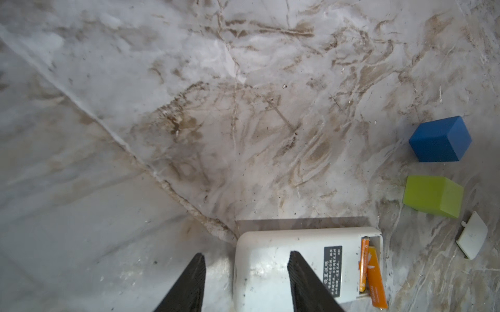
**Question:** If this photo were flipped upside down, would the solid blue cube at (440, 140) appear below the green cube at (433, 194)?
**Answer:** yes

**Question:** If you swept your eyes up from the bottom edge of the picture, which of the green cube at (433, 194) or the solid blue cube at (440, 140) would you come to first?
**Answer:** the green cube

